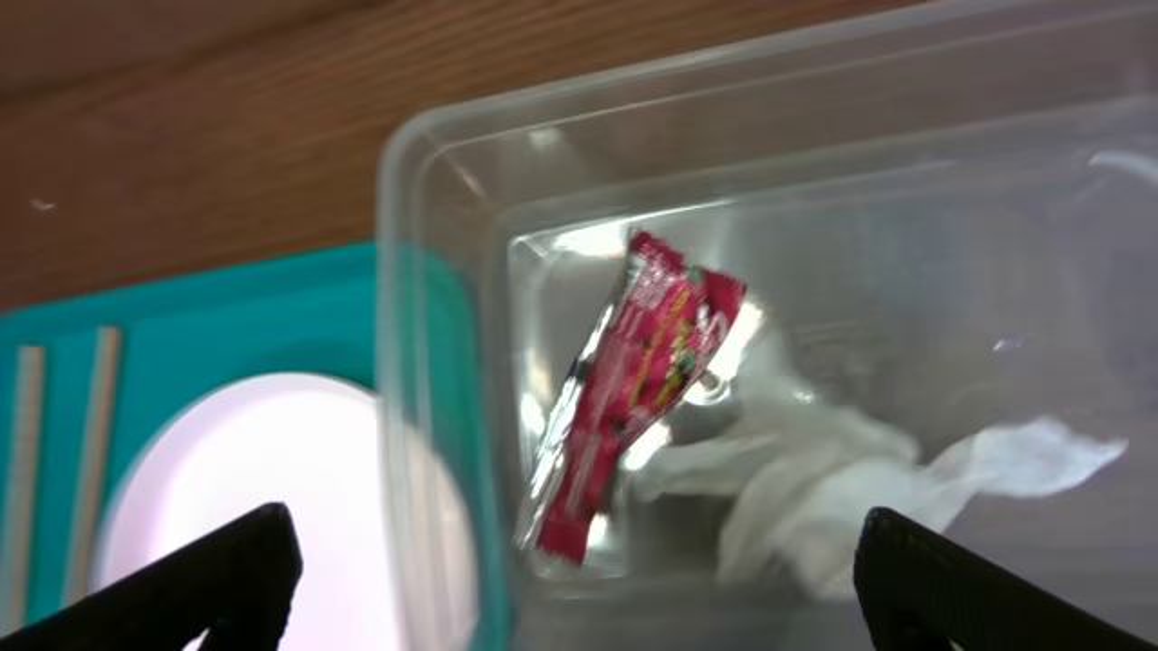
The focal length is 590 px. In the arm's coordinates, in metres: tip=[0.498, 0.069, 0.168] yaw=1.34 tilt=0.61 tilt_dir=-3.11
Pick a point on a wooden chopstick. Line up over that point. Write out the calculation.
Wooden chopstick: at (29, 364)
Where the gripper would land: (640, 463)
Error right in the picture ≈ -0.341 m
Error up in the picture ≈ 0.044 m
Picture right, in the arm's axes = (cos(yaw), sin(yaw)) = (cos(1.34), sin(1.34)) = (0.229, 0.973)
Picture up, in the arm's axes = (-sin(yaw), cos(yaw)) = (-0.973, 0.229)
Move = error right × picture right + error up × picture up = -0.341 × (0.229, 0.973) + 0.044 × (-0.973, 0.229) = (-0.121, -0.322) m
New position = tip + move = (0.498, 0.069) + (-0.121, -0.322) = (0.377, -0.253) m
Length of the move = √((-0.121)² + (-0.322)²) = 0.344 m
Already lined up (within 0.02 m)? 0.344 ≥ 0.02, so no
